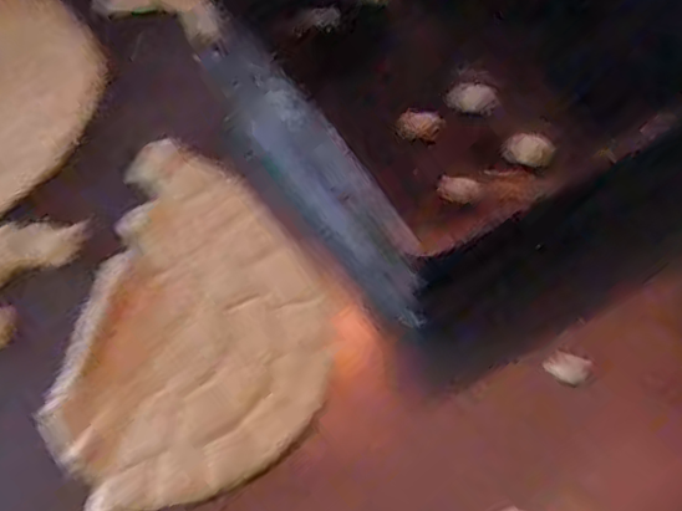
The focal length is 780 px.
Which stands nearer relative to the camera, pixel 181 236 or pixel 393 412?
pixel 393 412

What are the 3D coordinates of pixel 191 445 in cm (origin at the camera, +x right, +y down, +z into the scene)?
(-12.4, 15.8, 64.0)

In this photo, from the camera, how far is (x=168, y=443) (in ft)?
2.115

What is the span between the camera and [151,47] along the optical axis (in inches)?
34.22

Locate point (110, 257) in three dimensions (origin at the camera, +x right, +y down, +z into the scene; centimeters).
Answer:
(-22.1, 0.3, 75.6)

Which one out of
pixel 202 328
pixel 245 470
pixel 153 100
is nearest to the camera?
pixel 245 470

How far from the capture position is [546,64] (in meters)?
0.686

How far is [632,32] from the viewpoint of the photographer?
0.623 m

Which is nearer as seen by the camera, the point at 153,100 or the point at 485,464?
the point at 485,464

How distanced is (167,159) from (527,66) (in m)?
0.364

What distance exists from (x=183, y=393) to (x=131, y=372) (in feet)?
0.179

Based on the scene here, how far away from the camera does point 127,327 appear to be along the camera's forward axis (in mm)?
710

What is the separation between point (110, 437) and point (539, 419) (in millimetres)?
364

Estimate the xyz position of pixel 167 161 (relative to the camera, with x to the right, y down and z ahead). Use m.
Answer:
(-0.174, -0.095, 0.795)

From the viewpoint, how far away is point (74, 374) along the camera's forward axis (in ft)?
2.260

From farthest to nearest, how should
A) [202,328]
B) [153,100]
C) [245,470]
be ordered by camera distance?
[153,100], [202,328], [245,470]

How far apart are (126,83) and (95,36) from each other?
81 millimetres

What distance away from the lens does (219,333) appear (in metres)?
0.690

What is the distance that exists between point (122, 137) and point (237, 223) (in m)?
0.179

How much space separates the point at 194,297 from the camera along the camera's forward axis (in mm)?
713

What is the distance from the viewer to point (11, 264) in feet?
2.457

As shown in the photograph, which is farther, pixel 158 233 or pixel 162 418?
pixel 158 233

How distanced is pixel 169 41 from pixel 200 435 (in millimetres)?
447
